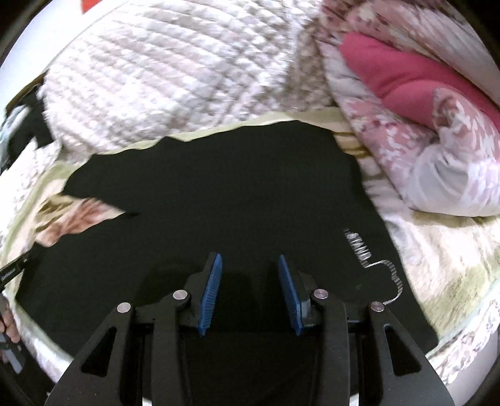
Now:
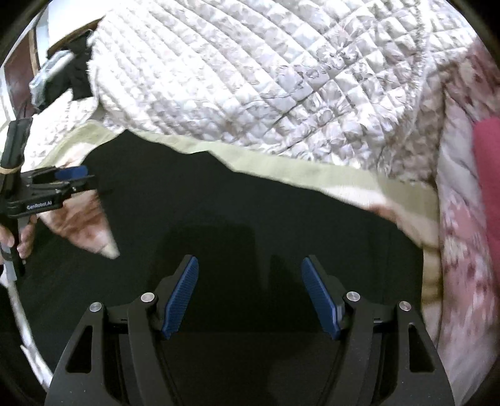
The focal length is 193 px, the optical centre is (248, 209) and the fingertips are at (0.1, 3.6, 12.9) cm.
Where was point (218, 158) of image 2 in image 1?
[174, 137]
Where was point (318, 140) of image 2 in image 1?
[237, 108]
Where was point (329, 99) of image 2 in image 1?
[236, 79]
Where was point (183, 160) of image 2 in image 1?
[148, 152]
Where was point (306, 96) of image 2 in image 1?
[220, 82]
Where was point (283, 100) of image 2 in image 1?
[206, 90]
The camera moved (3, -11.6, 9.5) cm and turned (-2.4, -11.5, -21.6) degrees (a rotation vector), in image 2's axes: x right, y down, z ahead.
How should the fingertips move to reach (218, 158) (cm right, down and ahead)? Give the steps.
Match in image 1: (174, 137)
Lens distortion: too large to triangulate
Estimated depth ≈ 26.3 cm
Right of the camera ≈ -4.3 cm
Down from the camera ≈ -7.2 cm
Offset = (right, down, depth) − fingertips = (-4.3, -7.2, 26.3) − (0.1, 3.6, 12.9) = (-4.4, -10.8, 13.4) cm
Is that point where the fingertips would close? no
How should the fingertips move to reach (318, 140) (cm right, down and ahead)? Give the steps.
Match in image 1: (237, 108)
Lens distortion: too large to triangulate
Estimated depth ≈ 29.0 cm
Right of the camera ≈ 11.6 cm
Down from the camera ≈ -11.4 cm
Offset = (right, down, depth) − fingertips = (11.6, -11.4, 29.0) − (0.1, 3.6, 12.9) = (11.5, -15.0, 16.1) cm
Is that point where the fingertips would close? no
